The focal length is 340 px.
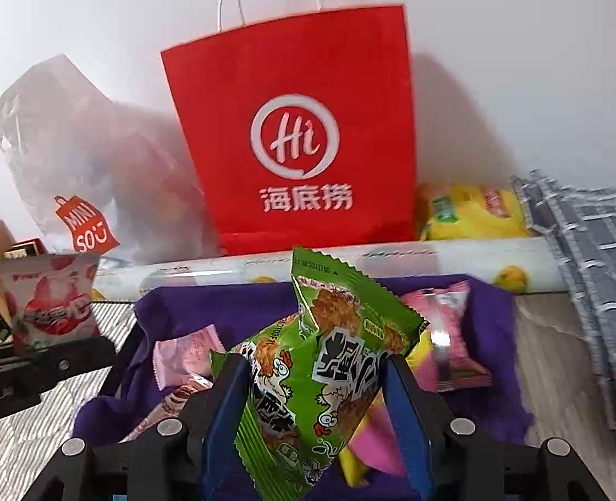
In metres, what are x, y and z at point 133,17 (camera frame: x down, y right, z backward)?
(-0.333, -0.244, -0.347)

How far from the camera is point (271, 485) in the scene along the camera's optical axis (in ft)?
0.355

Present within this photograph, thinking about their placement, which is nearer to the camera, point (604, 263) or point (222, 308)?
point (604, 263)

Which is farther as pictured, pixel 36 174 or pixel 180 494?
pixel 36 174

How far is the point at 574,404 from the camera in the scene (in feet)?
0.631

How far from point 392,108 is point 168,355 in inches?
11.52

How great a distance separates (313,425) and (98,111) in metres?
0.385

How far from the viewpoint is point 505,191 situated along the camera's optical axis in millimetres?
384

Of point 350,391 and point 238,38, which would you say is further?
point 238,38

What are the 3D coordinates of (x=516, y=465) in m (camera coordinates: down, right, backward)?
(0.050, 0.050, -0.057)

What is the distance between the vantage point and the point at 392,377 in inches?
4.05

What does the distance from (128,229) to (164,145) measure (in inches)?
6.33

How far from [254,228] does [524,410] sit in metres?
0.317

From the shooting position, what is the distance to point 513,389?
186 mm

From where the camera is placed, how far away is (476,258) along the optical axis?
0.975ft

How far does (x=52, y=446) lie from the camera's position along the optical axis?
225 millimetres

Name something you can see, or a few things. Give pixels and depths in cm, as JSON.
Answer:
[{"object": "green snack bag", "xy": [326, 378], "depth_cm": 9.8}]

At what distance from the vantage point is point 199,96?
0.291 metres
